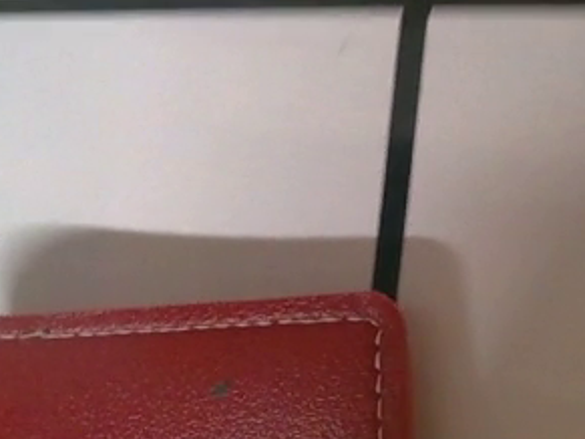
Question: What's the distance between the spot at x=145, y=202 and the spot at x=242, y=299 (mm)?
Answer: 23 millimeters.

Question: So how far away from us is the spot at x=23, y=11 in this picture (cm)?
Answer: 13.8 centimeters.

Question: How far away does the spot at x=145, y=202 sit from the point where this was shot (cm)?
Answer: 12.4 centimeters.

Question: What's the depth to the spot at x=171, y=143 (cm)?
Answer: 12.2 centimeters.

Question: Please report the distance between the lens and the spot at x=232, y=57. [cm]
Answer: 11.8 centimeters.

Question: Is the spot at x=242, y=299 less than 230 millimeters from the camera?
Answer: Yep.

